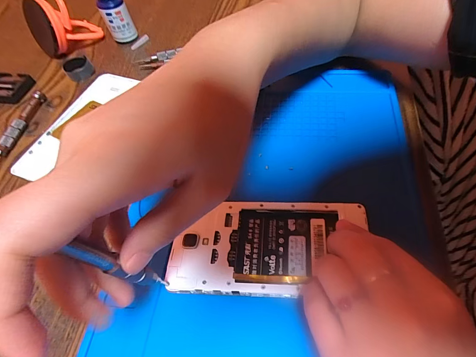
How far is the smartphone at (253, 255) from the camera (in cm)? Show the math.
Edges: (186, 229), (367, 229)
Actual size parallel to the image plane ≈ 12.9 cm
Apparent size = 367 - 186 = 181 px
Focal length ≈ 270 px
Depth = focal length · actual size / apparent size = 270 · 12.9 / 181 = 19.2 cm
